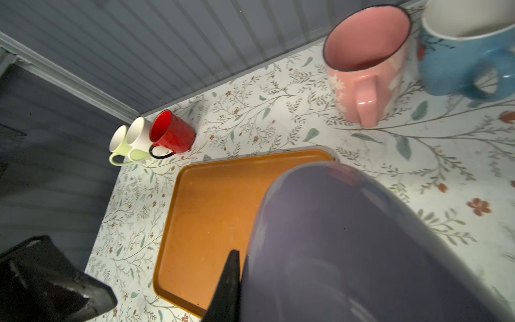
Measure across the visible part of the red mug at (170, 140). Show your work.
Actual size: about 11.0 cm
Edges: (151, 126), (185, 151)
Size in pixels = sqrt((185 - 151)^2 + (151 - 126)^2) = 42 px
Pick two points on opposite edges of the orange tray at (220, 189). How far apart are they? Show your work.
Actual size: about 35.6 cm
Edges: (155, 290), (264, 155)
Size in pixels = sqrt((264 - 155)^2 + (290 - 155)^2) = 174 px
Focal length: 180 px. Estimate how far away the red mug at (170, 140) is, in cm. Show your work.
Distance from the camera = focal length * actual size / size in pixels = 180 * 11.0 / 42 = 47.1 cm
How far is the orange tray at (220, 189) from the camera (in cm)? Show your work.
Distance from the camera = focal length * actual size / size in pixels = 180 * 35.6 / 174 = 36.8 cm
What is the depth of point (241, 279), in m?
0.072
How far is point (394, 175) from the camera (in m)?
0.243
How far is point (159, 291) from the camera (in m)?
0.379
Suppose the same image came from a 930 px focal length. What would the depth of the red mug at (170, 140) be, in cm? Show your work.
Distance from the camera = focal length * actual size / size in pixels = 930 * 11.0 / 42 = 243.6 cm
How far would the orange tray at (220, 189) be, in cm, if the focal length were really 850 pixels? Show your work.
Distance from the camera = focal length * actual size / size in pixels = 850 * 35.6 / 174 = 173.9 cm
